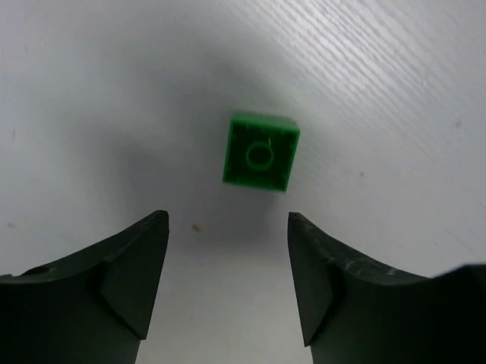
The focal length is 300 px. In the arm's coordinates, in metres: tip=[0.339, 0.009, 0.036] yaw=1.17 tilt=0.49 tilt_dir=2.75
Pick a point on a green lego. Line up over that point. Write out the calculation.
Green lego: at (262, 140)
Spot straight below the gripper: (228, 196)
Gap right in the picture: about 0.018 m
Gap up in the picture: about 0.038 m
Picture right, in the arm's axes = (cos(yaw), sin(yaw)) = (cos(1.17), sin(1.17)) = (0.390, 0.921)
Picture up, in the arm's axes = (-sin(yaw), cos(yaw)) = (-0.921, 0.390)
Move = gap right * picture right + gap up * picture up = 0.018 * (0.390, 0.921) + 0.038 * (-0.921, 0.390) = (-0.028, 0.031) m
New position = tip + move = (0.339, 0.009) + (-0.028, 0.031) = (0.311, 0.040) m
Length of the move = sqrt((-0.028)^2 + 0.031^2) = 0.042 m
Lined up already (within 0.02 m)? 0.042 >= 0.02, so no
